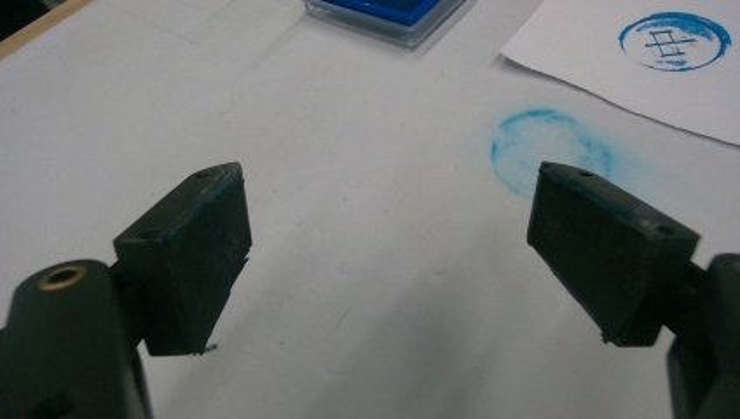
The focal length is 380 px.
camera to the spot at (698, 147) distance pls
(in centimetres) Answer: 14 centimetres
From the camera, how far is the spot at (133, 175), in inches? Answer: 8 inches
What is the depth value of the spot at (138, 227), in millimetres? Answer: 72 millimetres
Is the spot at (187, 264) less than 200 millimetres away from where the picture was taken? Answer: yes
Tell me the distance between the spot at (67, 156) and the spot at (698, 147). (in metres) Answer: 0.31 metres
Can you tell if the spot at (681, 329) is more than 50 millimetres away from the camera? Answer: yes
